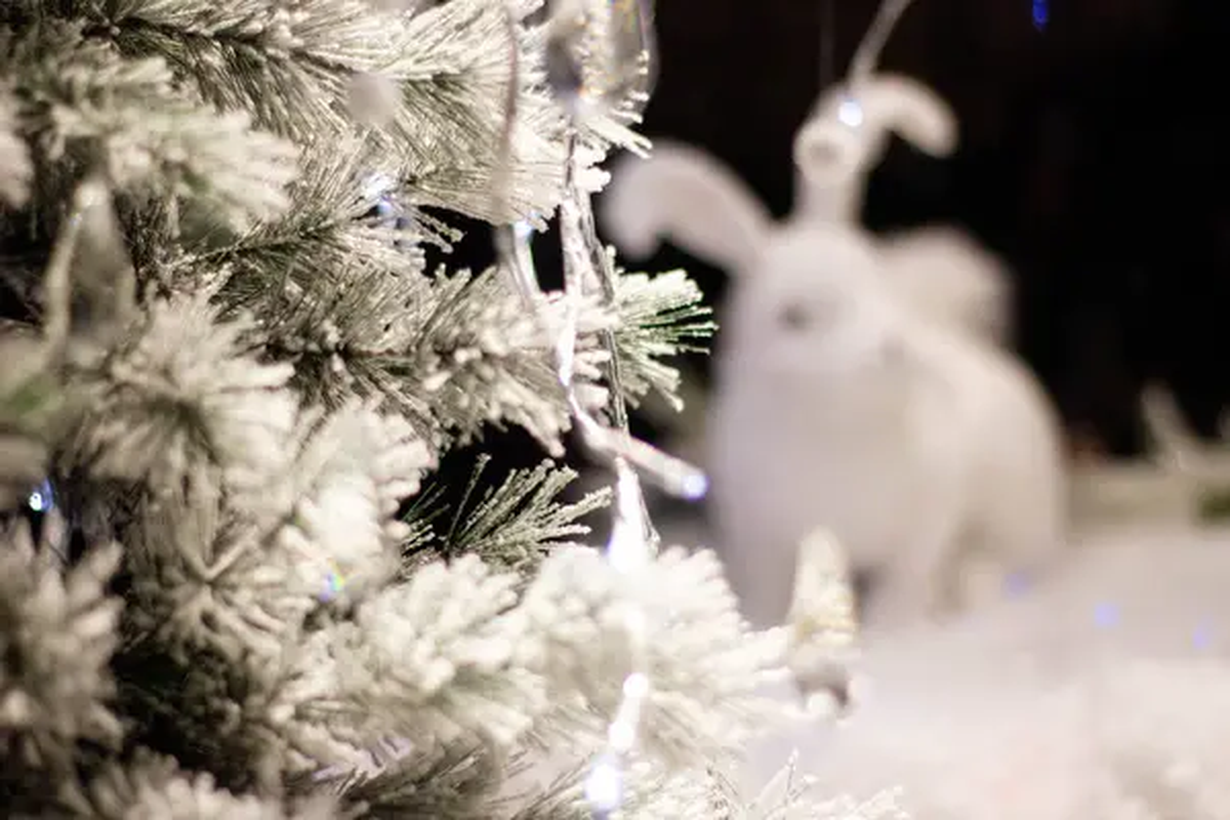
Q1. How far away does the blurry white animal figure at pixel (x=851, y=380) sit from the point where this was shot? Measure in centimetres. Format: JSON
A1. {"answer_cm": 199.1}

